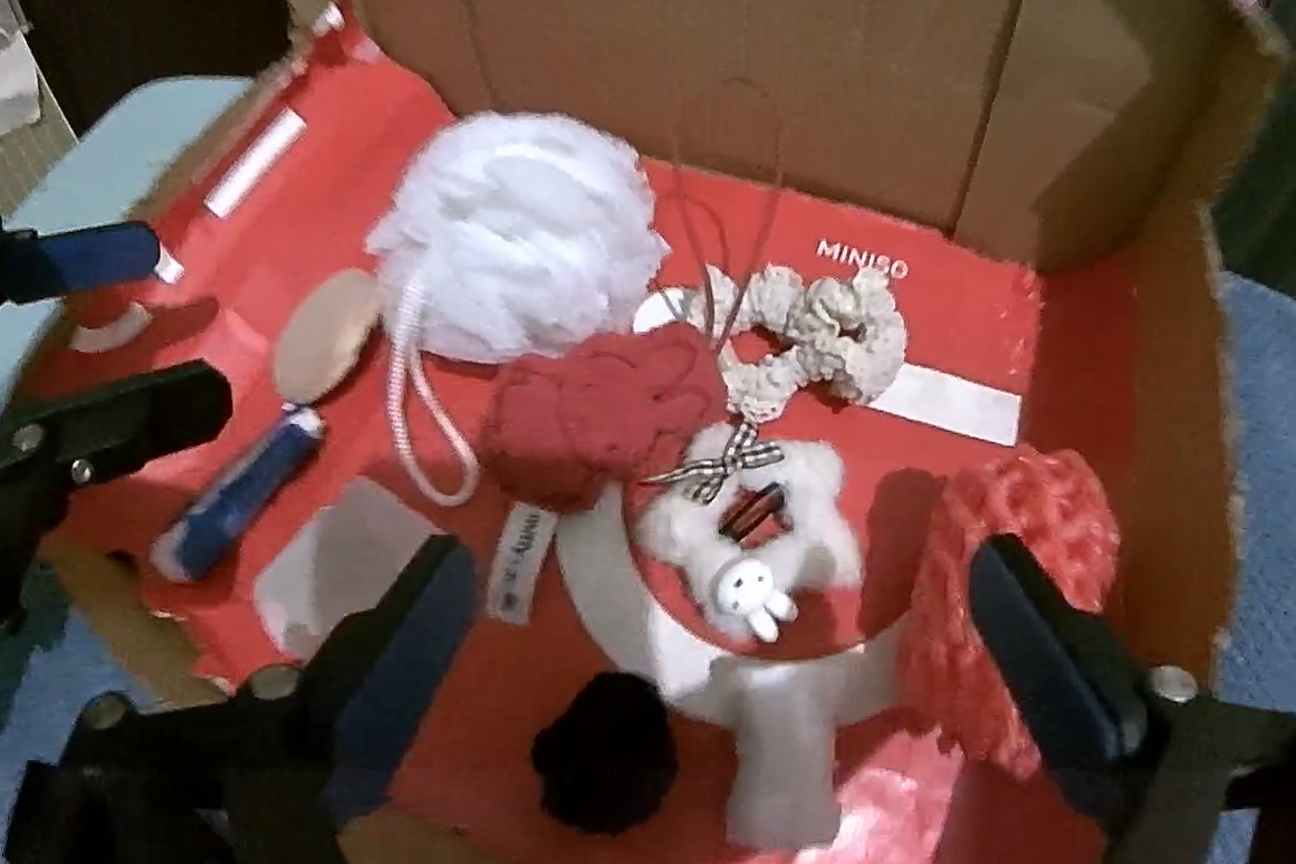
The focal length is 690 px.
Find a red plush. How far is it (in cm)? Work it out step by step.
Position in the image: (608, 414)
Endpoints: (479, 455), (721, 381)
Size in the image = sqrt((721 - 479)^2 + (455 - 381)^2) = 253 px
True size: about 7.2 cm
Depth = focal length * true size / size in the image = 690 * 7.2 / 253 = 19.6 cm
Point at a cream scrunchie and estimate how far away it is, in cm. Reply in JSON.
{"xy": [821, 342], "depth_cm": 20.3}
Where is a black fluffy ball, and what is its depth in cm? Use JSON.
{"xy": [608, 755], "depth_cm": 13.3}
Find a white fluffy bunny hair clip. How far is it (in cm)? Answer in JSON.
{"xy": [748, 531], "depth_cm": 18.3}
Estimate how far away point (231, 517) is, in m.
0.176
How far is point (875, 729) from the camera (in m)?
0.161
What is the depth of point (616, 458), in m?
0.182
